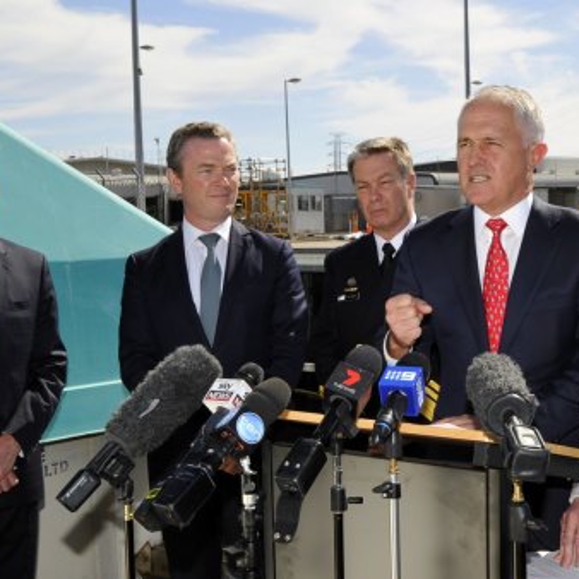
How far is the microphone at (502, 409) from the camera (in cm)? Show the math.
Edge pixels: (478, 355), (543, 480)
Actual size across the line of sight: about 30.4 cm
Apparent size = sqrt((543 - 478)^2 + (480 - 355)^2) = 141 px
Focal length: about 960 px
Depth = focal length * actual size / apparent size = 960 * 30.4 / 141 = 207.0 cm
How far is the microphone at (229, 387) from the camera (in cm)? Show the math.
Edge pixels: (255, 363), (210, 412)
Actual size across the line of sight: about 16.7 cm
Apparent size = sqrt((255 - 210)^2 + (412 - 363)^2) = 67 px
Depth = focal length * actual size / apparent size = 960 * 16.7 / 67 = 239.3 cm
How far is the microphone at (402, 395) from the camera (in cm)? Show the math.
Edge pixels: (420, 353), (373, 449)
Actual size across the line of sight: about 24.4 cm
Apparent size = sqrt((420 - 373)^2 + (449 - 353)^2) = 107 px
Depth = focal length * actual size / apparent size = 960 * 24.4 / 107 = 218.9 cm
